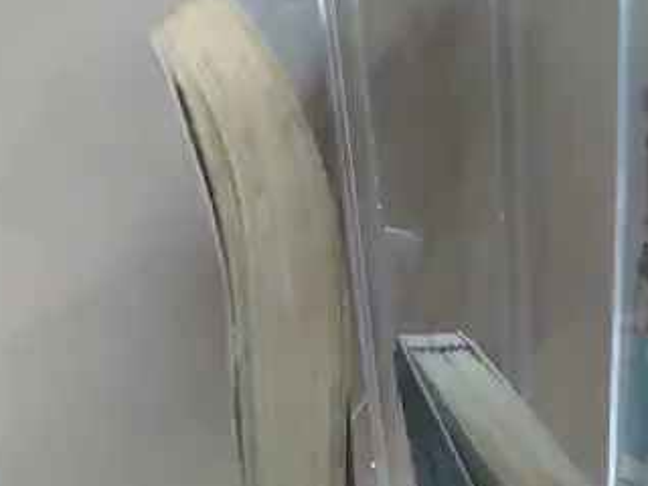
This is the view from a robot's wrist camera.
I need to know which of the book @ column 268, row 375 and the spot at pixel column 547, row 458 is farther from the camera. Reply in plain English.
Between the book @ column 268, row 375 and the spot at pixel column 547, row 458, the more distant from the lens is the spot at pixel column 547, row 458.
How far off is the spot at pixel column 484, row 5 from whoever took this picture? Reply in plain English.
The distance between the lens and the spot at pixel column 484, row 5 is 294 mm.
Along the viewing direction, how far away is the spot at pixel column 523, row 108? Reply in plain English.
The depth of the spot at pixel column 523, row 108 is 307 mm.
Does the spot at pixel column 624, row 335 fall at a range of less than 210 mm from the camera?
Yes
distance the spot at pixel column 110, row 75 and the book @ column 268, row 375
Reply in plain English.
The Euclidean distance from the spot at pixel column 110, row 75 to the book @ column 268, row 375 measures 222 mm.
So how far away from us is the spot at pixel column 525, row 298 in this picture? Reply in plain English.
The distance between the lens and the spot at pixel column 525, row 298 is 336 mm.
